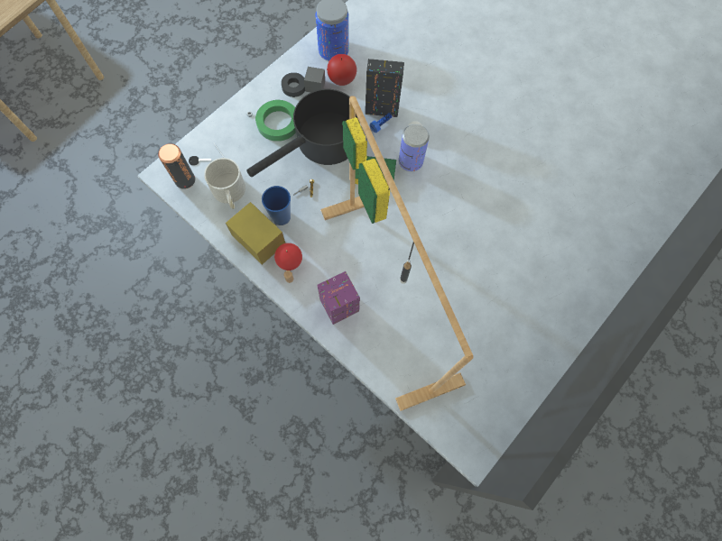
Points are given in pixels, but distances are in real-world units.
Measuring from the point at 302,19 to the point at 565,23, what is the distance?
127.4 cm

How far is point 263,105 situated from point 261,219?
0.364 meters

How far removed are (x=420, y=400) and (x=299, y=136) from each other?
69.8 cm

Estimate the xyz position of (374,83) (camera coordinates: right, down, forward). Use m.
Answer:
(0.033, -0.469, 1.340)

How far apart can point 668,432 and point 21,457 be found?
218.1cm

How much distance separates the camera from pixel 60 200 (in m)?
2.093

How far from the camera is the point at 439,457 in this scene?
70.60 inches

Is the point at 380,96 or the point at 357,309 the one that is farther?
the point at 380,96

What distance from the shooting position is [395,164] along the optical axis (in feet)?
4.498

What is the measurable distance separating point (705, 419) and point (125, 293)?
2104 millimetres

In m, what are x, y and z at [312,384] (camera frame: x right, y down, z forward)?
(-0.169, 0.399, 1.868)

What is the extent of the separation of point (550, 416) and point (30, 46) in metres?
2.568

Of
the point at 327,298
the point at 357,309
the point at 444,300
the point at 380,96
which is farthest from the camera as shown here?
the point at 380,96

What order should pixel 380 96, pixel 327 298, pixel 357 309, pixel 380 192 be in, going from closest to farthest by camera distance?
pixel 380 192 → pixel 327 298 → pixel 357 309 → pixel 380 96

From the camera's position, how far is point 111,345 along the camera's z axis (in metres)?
1.903

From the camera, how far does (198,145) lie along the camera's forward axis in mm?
1421

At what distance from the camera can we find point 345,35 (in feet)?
4.736

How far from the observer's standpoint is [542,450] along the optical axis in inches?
36.64

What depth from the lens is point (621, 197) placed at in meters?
1.388

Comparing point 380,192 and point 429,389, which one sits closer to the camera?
point 380,192

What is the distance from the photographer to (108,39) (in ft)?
7.758

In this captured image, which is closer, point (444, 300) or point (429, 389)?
point (444, 300)

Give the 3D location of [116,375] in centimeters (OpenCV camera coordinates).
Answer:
(-85.2, 36.7, 186.8)
